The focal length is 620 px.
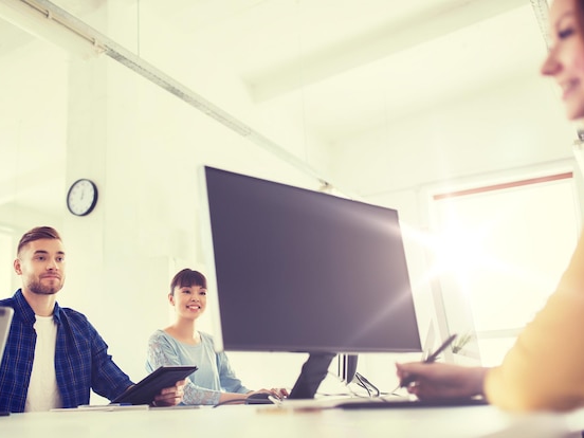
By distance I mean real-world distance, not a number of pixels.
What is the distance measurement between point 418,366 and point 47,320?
2.15 metres

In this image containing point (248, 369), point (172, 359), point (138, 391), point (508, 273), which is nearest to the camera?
point (138, 391)

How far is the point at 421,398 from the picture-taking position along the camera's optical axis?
1211mm

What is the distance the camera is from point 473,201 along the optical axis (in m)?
6.39

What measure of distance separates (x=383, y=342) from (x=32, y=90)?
4768 millimetres

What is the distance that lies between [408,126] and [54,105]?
3.59 m

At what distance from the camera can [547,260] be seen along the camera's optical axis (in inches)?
230

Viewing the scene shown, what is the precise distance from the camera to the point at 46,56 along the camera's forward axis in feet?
16.1

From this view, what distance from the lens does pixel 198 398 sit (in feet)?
9.57

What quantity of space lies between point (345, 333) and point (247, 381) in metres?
3.20

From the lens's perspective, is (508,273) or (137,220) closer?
(137,220)

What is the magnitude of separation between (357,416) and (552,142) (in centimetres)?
547

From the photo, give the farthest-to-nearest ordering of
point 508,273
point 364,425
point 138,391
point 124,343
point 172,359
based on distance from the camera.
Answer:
point 508,273
point 124,343
point 172,359
point 138,391
point 364,425

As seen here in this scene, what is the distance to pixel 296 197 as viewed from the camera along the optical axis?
1.48 meters

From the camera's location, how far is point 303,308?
138cm

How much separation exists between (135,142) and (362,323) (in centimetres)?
311

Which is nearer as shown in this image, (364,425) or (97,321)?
(364,425)

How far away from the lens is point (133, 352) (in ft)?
12.3

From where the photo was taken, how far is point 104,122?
13.4 ft

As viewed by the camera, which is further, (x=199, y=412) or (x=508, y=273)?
(x=508, y=273)

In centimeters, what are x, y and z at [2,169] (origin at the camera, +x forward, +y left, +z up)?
(689, 324, 55)

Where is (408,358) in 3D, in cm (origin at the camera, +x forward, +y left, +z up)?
(557, -105, -125)

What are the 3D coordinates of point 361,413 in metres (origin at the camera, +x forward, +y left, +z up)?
(1.09, -0.12, -0.34)
